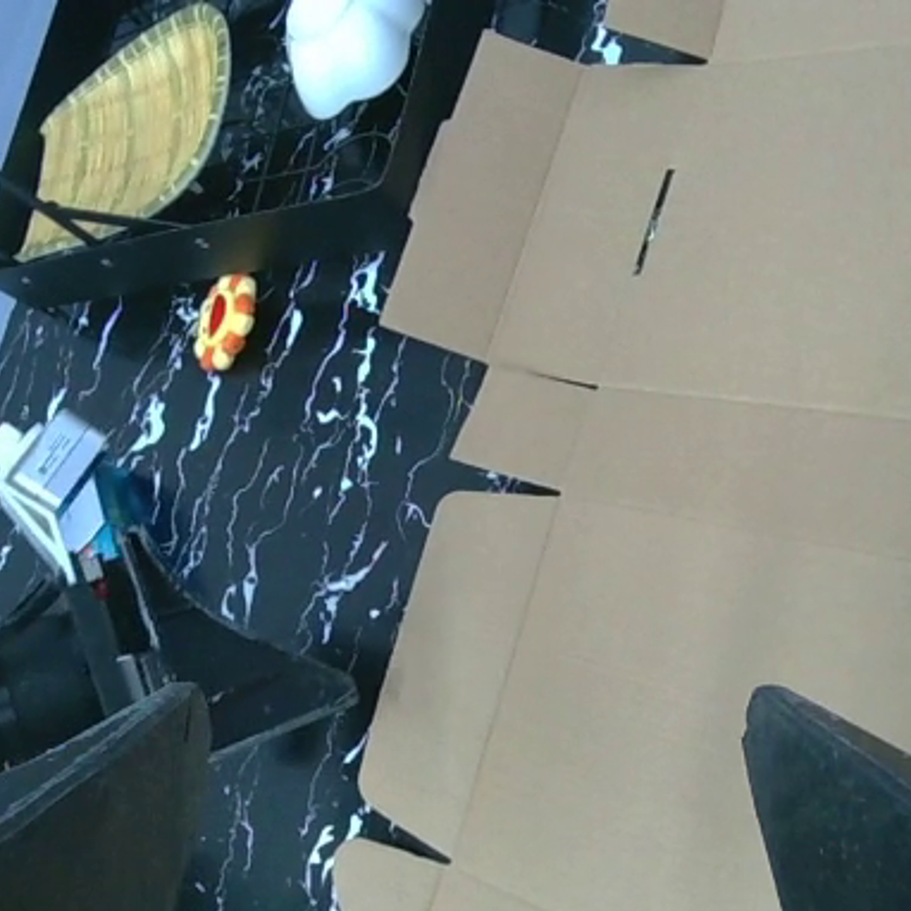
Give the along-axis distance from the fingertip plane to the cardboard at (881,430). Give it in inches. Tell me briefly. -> Around 8.4 inches to go.
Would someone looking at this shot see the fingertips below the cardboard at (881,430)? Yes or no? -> Yes.
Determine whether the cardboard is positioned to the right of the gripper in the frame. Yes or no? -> yes
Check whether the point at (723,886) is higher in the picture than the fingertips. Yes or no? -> No.
